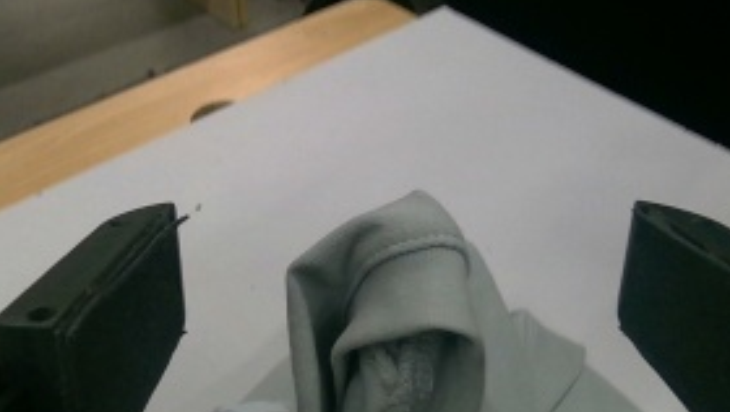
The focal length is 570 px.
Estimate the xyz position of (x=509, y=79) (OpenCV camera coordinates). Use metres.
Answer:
(0.116, -0.102, 0.459)

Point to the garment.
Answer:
(402, 358)

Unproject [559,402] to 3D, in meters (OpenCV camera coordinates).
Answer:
(0.088, 0.089, 0.260)

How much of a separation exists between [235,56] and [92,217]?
211 millimetres

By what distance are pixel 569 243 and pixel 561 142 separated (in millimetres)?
95

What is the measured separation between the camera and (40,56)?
1.432 m

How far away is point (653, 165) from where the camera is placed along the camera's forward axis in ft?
1.296

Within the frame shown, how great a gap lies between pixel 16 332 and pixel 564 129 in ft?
1.340

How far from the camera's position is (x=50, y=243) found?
0.325 m

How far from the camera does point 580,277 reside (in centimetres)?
32.8

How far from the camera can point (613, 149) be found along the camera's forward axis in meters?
0.405

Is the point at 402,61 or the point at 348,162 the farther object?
the point at 402,61

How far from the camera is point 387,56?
475 mm

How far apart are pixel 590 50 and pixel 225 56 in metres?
0.555

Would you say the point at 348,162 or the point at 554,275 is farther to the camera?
the point at 348,162

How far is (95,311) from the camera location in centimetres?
6.8

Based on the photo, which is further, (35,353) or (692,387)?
(692,387)

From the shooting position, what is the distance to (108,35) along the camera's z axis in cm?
151.5
